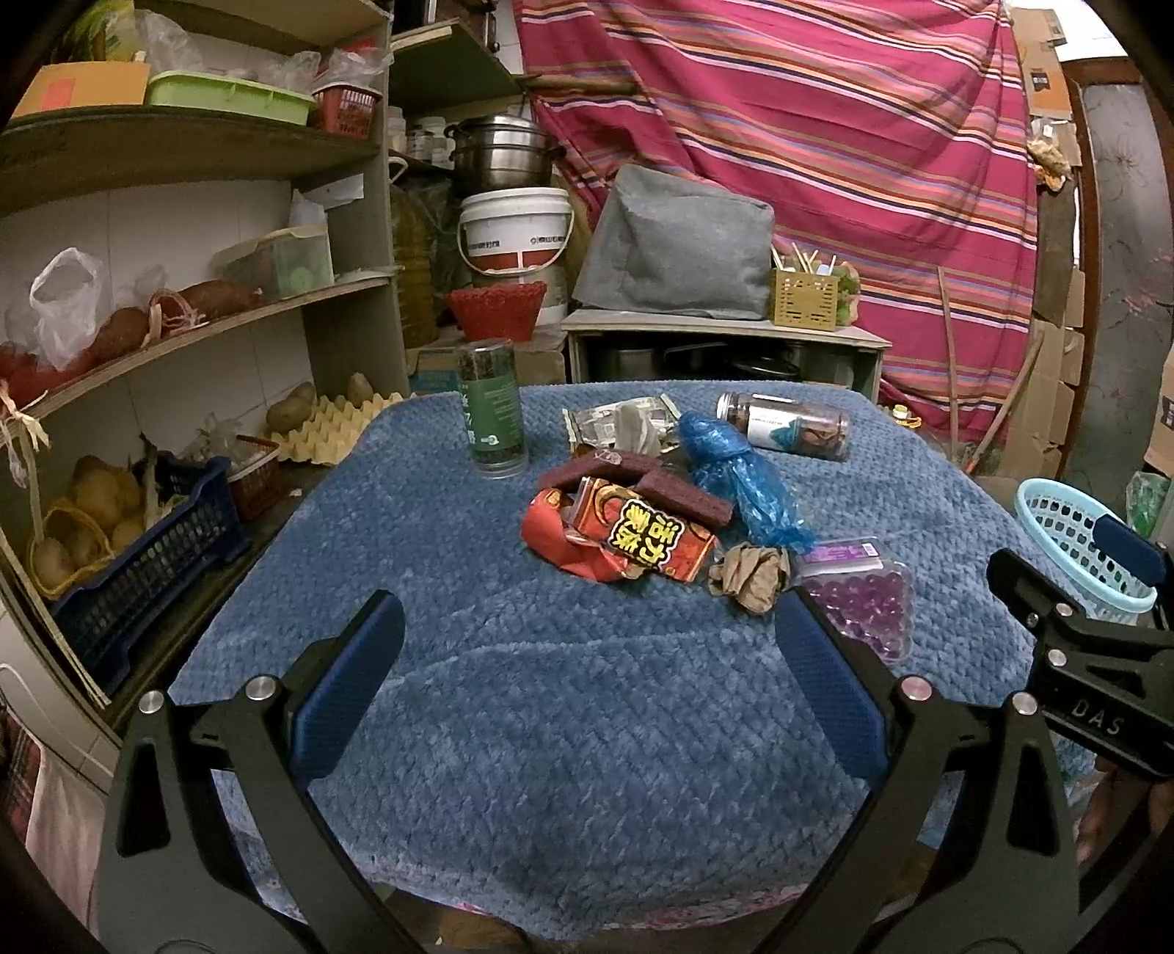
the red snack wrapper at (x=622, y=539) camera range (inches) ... 11.9
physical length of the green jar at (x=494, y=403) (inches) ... 5.1
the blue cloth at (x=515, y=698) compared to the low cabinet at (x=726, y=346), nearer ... blue cloth
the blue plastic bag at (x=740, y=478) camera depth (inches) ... 11.6
